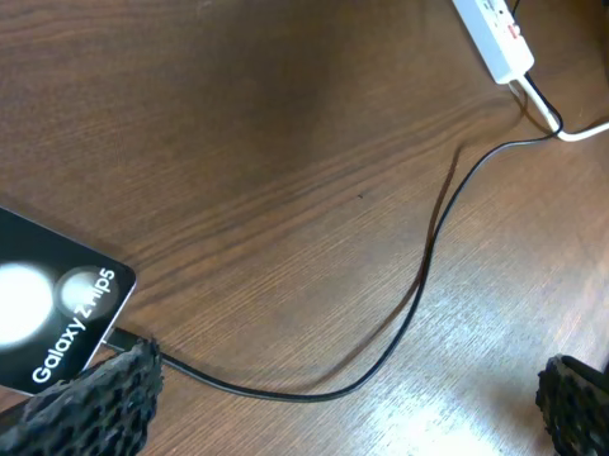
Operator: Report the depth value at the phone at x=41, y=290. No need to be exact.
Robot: 20 centimeters
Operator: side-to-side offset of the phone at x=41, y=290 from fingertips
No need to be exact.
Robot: left: 15 centimeters
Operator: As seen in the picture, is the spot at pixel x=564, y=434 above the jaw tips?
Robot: no
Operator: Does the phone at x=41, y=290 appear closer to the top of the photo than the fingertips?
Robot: yes
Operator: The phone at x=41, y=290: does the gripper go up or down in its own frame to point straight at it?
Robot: down
